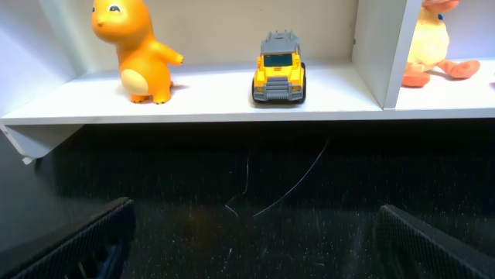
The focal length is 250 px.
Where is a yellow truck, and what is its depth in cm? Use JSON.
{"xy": [278, 68], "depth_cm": 28.6}
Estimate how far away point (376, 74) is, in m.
0.30
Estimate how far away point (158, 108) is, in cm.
34.4
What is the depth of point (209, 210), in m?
0.30
